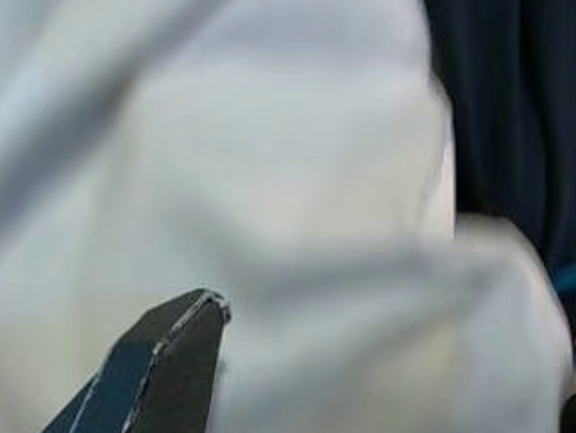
* **line length the point at x=161, y=15 to the point at x=242, y=176 (inches):** 1.2
* **d(the point at x=274, y=296, the white garment seen at x=120, y=152) (inches):** 1.5
* **the white garment seen at x=120, y=152 depth (inches):** 5.1
* **the point at x=274, y=296 depth (from camera) (inches):** 4.6
